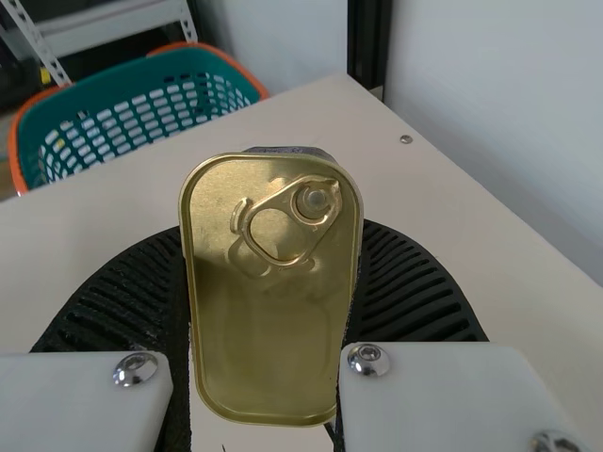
<question>Determine the distance from point [560, 268] to the gold lid near [272, 348]. Reply in plain English.</question>
<answer>I'd say 31.3 cm.</answer>
<question>Between the gold lid near [272, 348] and point [452, 169], which is further from where the shot was taken? Reply in plain English.</question>
<answer>Point [452, 169], by depth.</answer>
<question>Camera-to-point [242, 119] range? Reply in plain English.</question>
<answer>Estimated at 50.0 cm.</answer>
<question>Find the depth of point [588, 289]. Reply in plain English.</question>
<answer>30.4 cm from the camera.</answer>
<question>How far back from the lens is point [230, 266]? Reply in plain English.</question>
<answer>Somewhere near 10.4 cm.</answer>
<question>Which is farther from the spot the photo was taken from, point [560, 268] or point [267, 114]? Reply in plain English.</question>
<answer>That would be point [267, 114].</answer>
